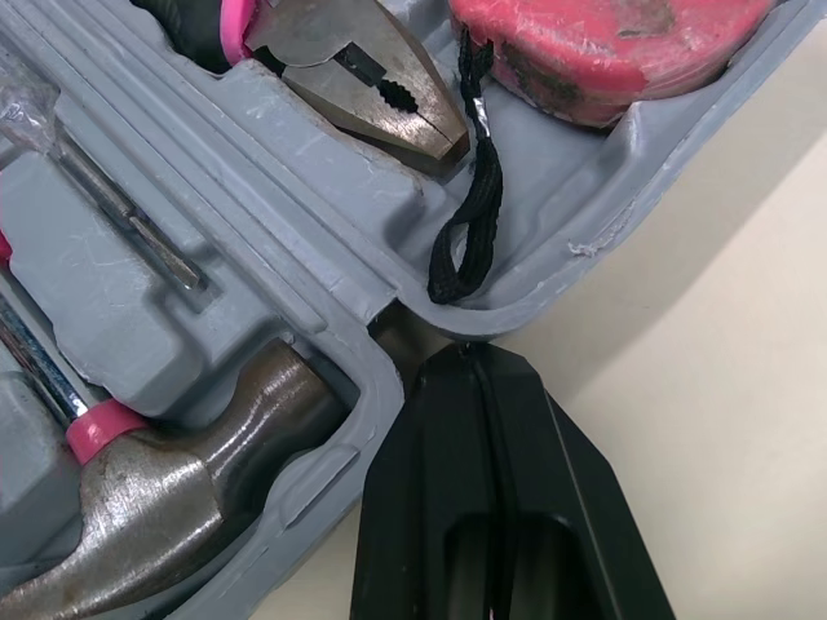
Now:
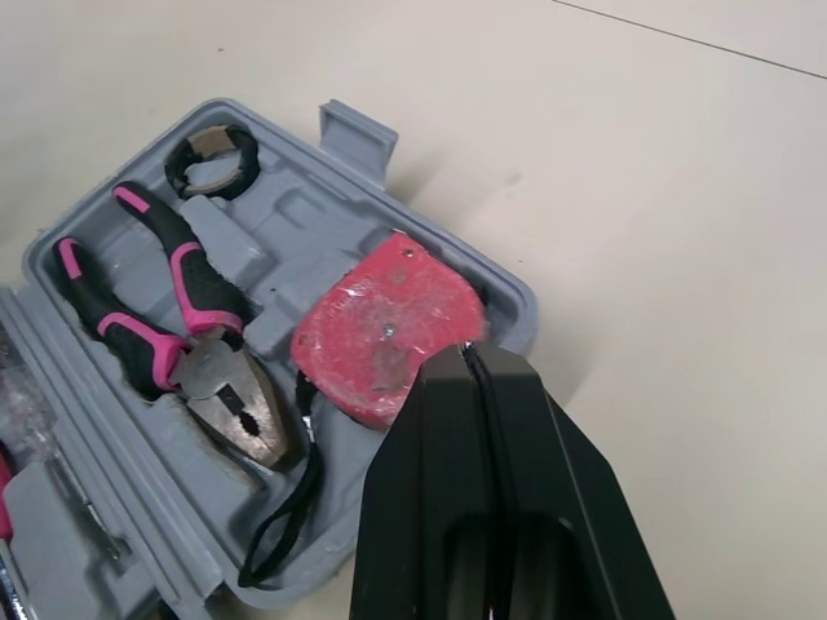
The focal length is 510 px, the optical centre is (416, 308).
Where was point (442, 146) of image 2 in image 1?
out of view
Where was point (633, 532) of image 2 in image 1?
on the gripper
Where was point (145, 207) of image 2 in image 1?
out of view
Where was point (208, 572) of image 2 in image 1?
[362, 288]
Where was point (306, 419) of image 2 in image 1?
[478, 102]
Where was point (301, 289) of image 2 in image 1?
out of view
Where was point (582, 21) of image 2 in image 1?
out of view
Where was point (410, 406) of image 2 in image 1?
on the gripper
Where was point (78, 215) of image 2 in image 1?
out of view
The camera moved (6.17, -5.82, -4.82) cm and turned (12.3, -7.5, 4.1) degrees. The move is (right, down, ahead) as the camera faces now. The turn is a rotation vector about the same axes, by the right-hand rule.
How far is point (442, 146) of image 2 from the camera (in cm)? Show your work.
Same point in image 1: out of view, so can't triangulate
Estimated depth ≈ 23.2 cm
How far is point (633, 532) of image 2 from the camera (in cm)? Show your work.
Same point in image 1: it moves with the camera, so can't triangulate
Estimated depth ≈ 5.8 cm
